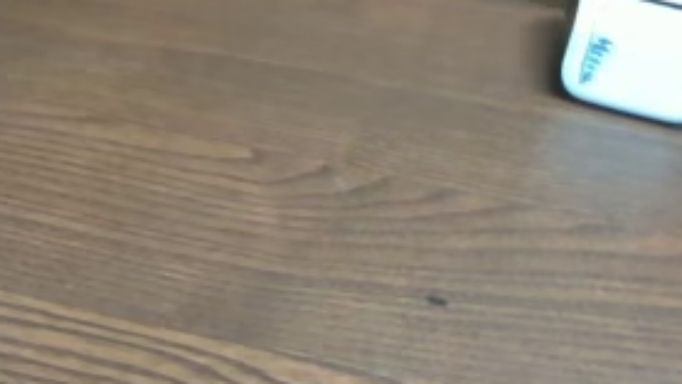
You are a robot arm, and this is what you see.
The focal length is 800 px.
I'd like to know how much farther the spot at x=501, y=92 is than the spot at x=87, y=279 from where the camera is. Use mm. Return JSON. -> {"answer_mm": 164}
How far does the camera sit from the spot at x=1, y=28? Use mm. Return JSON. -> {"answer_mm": 458}
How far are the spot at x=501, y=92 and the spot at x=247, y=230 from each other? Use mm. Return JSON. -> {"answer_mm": 204}
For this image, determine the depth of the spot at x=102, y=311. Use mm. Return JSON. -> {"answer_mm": 308}
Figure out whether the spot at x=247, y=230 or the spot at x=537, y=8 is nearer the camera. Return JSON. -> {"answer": "spot at x=247, y=230"}
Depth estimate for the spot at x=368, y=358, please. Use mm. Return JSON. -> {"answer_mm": 312}
